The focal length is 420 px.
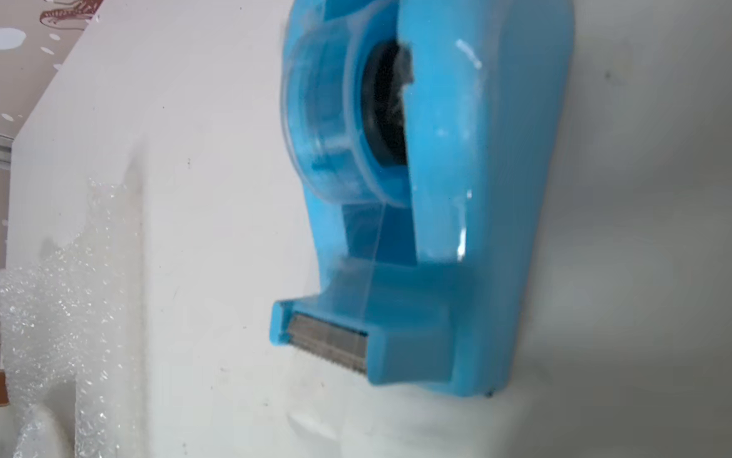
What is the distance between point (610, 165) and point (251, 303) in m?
0.134

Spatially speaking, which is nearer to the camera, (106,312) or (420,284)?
(420,284)

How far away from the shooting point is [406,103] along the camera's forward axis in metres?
0.088

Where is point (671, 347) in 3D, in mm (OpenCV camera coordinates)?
(59, 22, 87)

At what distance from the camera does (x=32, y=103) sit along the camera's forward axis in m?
0.548

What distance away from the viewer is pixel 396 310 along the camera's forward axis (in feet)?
0.298

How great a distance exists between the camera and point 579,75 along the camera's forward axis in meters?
0.105

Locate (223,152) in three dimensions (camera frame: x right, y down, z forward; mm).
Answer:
(-70, -34, 203)

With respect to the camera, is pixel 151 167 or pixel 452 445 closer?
pixel 452 445

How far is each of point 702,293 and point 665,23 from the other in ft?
0.168

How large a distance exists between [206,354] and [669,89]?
188 millimetres

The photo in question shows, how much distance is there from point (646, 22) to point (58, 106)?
1.686 ft

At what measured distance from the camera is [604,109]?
101 millimetres

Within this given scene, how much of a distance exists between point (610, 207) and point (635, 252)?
0.034 feet

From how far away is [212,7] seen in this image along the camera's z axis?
22.6 cm

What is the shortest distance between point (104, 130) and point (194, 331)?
0.209m

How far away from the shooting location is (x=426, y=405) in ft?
0.387

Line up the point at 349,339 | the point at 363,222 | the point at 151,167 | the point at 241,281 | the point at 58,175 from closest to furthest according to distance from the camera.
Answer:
the point at 349,339, the point at 363,222, the point at 241,281, the point at 151,167, the point at 58,175

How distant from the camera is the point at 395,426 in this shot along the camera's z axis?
0.123 m

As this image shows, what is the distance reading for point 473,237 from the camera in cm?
8.8

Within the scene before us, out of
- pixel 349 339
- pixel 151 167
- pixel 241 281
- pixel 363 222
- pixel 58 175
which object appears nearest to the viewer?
pixel 349 339

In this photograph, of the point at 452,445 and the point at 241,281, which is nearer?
the point at 452,445

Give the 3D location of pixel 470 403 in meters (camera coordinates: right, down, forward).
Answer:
(0.027, 0.043, 0.110)
